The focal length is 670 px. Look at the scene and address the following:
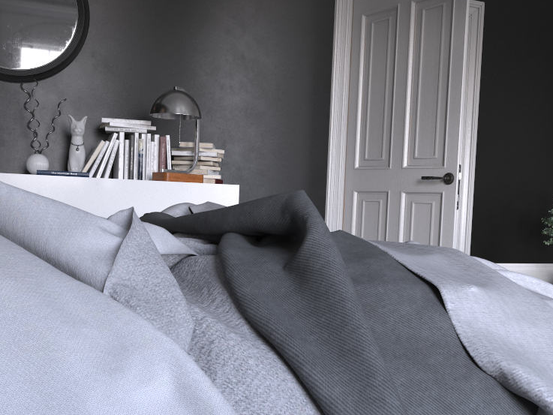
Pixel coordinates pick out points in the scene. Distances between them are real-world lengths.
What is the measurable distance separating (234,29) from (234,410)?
172 inches

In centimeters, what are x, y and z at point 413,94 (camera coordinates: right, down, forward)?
(96, -80, 473)

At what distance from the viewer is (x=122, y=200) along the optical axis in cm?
394

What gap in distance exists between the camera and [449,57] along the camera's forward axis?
177 inches

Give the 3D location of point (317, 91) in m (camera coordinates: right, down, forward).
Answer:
(0.32, -0.88, 5.13)

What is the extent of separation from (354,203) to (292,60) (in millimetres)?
1181

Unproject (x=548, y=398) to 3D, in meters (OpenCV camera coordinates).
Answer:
(0.35, 0.25, 0.85)

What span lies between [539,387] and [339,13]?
461 cm

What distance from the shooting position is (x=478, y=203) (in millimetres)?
5735

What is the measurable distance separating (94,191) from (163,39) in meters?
1.36

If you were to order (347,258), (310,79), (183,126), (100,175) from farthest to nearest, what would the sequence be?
(310,79) > (183,126) > (100,175) > (347,258)

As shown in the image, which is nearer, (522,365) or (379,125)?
(522,365)

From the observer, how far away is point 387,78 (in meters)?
4.92

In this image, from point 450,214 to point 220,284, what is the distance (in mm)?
3575

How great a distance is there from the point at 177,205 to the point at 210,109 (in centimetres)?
234

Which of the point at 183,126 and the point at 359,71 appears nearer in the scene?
the point at 183,126

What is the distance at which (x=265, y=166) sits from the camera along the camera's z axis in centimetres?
498

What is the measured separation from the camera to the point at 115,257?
93 cm

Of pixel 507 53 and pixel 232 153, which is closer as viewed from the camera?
pixel 232 153

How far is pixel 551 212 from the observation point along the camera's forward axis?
18.0 ft

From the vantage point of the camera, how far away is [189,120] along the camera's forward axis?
4.75 m

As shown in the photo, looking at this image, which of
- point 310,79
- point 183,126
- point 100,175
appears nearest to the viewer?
point 100,175

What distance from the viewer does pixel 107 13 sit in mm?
4524
